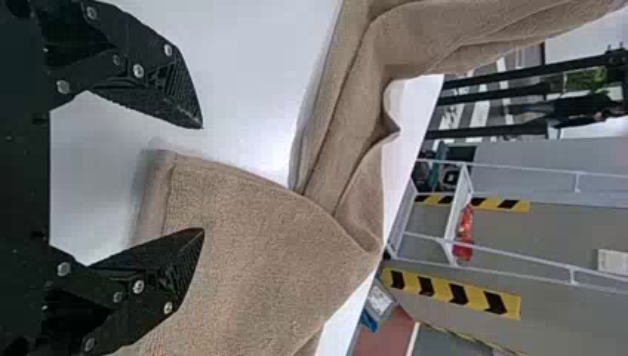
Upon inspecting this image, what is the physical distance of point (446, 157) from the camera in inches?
102.82

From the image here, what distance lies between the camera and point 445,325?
7.571 ft

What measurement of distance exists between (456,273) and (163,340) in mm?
1939

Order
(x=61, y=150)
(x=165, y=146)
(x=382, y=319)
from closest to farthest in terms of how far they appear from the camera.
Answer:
1. (x=61, y=150)
2. (x=165, y=146)
3. (x=382, y=319)

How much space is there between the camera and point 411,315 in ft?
8.138

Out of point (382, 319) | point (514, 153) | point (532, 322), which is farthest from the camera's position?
point (514, 153)

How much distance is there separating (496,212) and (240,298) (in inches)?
83.53

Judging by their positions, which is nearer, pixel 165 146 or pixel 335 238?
pixel 165 146

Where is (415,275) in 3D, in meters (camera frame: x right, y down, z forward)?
(0.602, 0.614, 2.000)

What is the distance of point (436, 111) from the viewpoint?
113.19 inches

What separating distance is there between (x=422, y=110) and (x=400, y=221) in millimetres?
1735

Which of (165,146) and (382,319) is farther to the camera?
(382,319)

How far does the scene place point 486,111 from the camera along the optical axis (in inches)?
173.76

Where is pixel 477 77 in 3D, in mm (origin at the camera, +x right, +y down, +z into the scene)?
(873, -543, 1758)

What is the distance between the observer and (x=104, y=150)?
7.34 inches

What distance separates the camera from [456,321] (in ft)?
6.967

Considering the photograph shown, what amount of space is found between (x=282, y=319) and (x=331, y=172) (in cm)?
14.5

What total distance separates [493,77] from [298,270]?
182.1 centimetres

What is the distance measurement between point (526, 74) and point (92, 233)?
196.1 cm

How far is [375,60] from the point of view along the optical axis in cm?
38.7

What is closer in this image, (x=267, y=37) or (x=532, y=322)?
(x=267, y=37)

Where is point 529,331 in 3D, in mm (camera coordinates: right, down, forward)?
(1145, 842, 1732)

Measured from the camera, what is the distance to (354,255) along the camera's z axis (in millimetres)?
307
